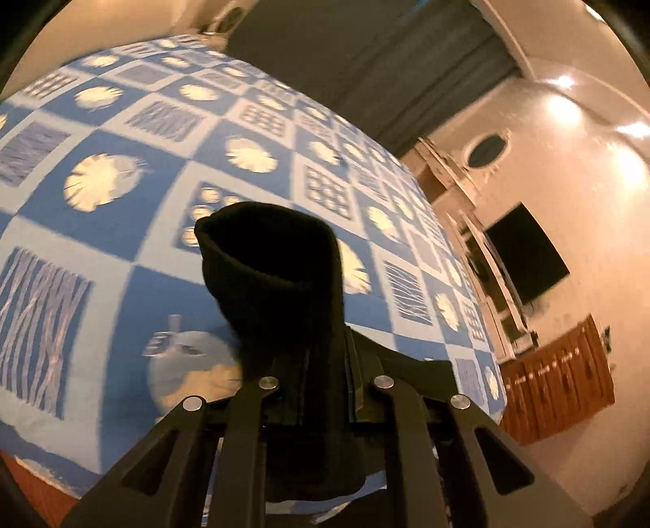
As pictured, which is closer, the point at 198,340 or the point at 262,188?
the point at 198,340

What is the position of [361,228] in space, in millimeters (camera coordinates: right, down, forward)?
(92, -112, 627)

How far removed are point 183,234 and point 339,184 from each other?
19.97 inches

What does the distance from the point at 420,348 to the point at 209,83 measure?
1.003 meters

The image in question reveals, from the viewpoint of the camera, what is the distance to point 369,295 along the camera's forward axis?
1.592 feet

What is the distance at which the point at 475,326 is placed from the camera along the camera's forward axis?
82.5 cm

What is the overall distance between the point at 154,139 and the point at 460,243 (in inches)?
92.12

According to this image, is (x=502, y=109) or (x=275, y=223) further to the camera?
(x=502, y=109)

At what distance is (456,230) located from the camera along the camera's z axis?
2.139m

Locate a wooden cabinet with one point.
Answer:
[560, 385]

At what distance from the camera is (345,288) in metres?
0.448

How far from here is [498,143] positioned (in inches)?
85.15

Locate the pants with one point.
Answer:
[276, 276]

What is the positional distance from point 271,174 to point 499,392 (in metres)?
1.063

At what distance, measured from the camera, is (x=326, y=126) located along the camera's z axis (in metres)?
1.010

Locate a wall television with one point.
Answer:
[524,260]

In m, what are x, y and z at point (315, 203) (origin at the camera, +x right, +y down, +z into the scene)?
(-0.022, -0.155, 0.552)

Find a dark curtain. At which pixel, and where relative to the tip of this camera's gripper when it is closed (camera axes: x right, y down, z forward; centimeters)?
[365,68], offset (44.8, -229.5, 193.9)

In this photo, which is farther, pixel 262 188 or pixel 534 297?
pixel 534 297

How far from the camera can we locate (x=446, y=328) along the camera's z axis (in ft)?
2.098

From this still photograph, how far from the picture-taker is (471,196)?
2.290 metres
